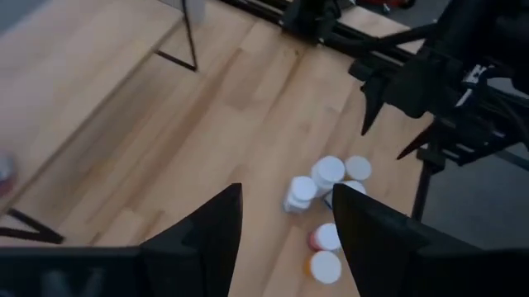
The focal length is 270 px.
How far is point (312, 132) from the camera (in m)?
0.559
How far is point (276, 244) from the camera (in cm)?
46.0
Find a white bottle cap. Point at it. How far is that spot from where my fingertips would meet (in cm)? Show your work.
Where the fingertips would meet: at (291, 197), depth ≈ 11.0 cm
White bottle cap: at (326, 265), depth ≈ 39.2 cm
Forward = object depth - fingertip depth = 39.2 - 11.0 = 28.2 cm
Right of the fingertips ≈ 7.8 cm
Down from the fingertips ≈ 14.9 cm
Distance = √(forward² + right² + down²) = √(28.2² + 7.8² + 14.9²) = 32.8 cm
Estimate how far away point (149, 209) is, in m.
0.460
